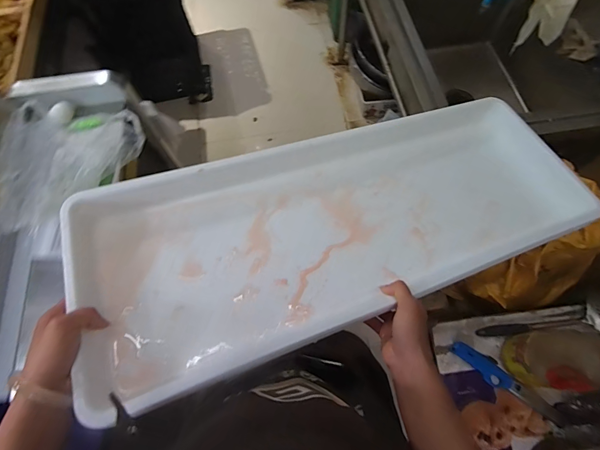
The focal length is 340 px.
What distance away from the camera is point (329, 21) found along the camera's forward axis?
175.9 cm

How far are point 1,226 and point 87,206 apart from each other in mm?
392

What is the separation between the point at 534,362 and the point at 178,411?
66.1 centimetres

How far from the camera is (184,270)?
1.516ft

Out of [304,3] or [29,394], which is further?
[304,3]

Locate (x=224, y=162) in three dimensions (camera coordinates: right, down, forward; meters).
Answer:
(-0.111, -0.094, 0.491)

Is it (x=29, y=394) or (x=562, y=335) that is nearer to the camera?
(x=29, y=394)

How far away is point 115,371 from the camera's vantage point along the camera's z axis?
1.314 ft

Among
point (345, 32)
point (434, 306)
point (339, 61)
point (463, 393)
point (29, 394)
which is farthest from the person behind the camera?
point (339, 61)

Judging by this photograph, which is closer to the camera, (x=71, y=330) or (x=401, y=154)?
(x=71, y=330)

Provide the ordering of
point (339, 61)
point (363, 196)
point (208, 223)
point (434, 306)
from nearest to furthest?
point (208, 223)
point (363, 196)
point (434, 306)
point (339, 61)

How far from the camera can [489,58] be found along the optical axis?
1095mm

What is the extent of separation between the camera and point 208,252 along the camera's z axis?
1.558 ft

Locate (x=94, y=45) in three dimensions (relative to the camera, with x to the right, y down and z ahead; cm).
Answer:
(-83.0, -72.9, 132.2)

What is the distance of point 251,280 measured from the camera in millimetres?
469

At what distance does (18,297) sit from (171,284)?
16.80 inches

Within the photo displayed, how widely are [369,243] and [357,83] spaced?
1181 mm

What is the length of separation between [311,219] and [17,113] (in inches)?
28.09

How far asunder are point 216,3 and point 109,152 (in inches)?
62.97

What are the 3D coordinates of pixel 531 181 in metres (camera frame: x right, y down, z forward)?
(0.398, -0.077, 0.568)

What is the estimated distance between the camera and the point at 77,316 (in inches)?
14.62

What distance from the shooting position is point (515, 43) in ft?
2.832

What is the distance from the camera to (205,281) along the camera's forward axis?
0.461 meters
